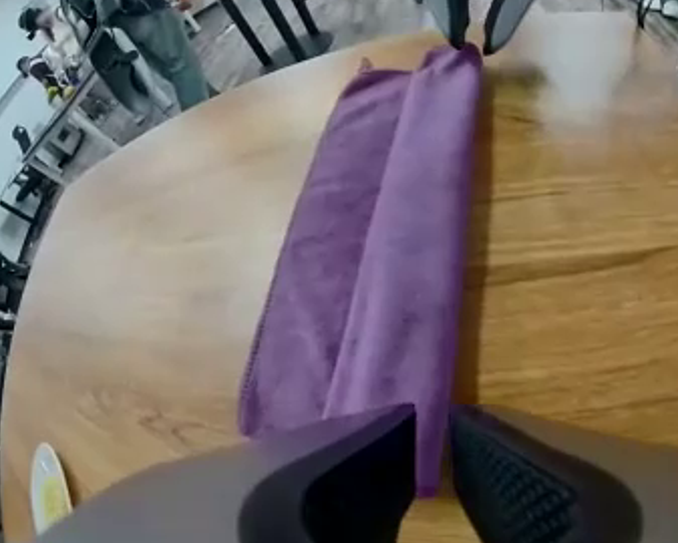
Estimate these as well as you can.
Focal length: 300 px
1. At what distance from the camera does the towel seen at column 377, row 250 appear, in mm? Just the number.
163
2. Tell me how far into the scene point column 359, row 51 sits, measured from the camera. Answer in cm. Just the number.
26.9
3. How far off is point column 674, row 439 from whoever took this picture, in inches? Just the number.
2.7
